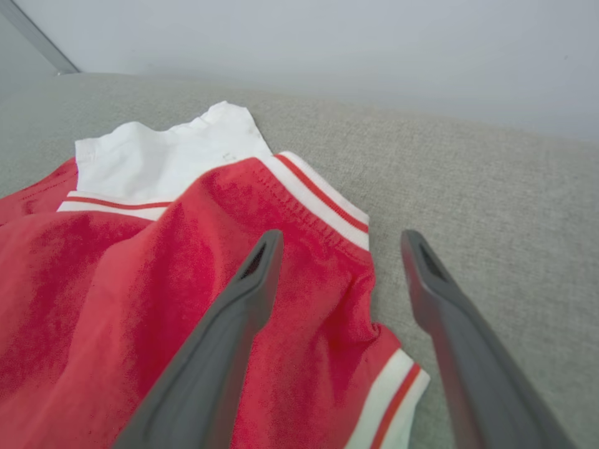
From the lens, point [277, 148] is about 23.1cm away.
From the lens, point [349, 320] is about 13.2cm away.
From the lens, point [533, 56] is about 27.2cm away.
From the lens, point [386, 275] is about 15.4cm away.
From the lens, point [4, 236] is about 19.4cm away.
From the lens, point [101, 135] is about 30.8cm away.
